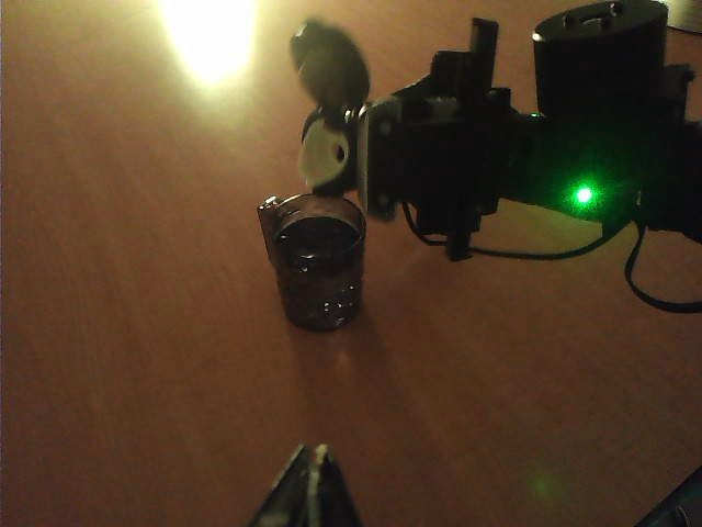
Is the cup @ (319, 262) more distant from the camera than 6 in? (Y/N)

Y

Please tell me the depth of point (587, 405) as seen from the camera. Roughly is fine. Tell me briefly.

16 in from the camera.

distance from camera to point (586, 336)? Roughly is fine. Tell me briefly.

Looks like 18 in.

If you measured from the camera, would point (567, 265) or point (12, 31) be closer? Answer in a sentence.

That would be point (567, 265).

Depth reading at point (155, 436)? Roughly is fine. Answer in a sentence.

The depth is 15 in.

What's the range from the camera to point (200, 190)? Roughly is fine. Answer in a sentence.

It's roughly 23 in from the lens.

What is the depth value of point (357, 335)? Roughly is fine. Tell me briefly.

18 in, roughly.

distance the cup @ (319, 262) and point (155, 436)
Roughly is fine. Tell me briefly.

Approximately 7 in.

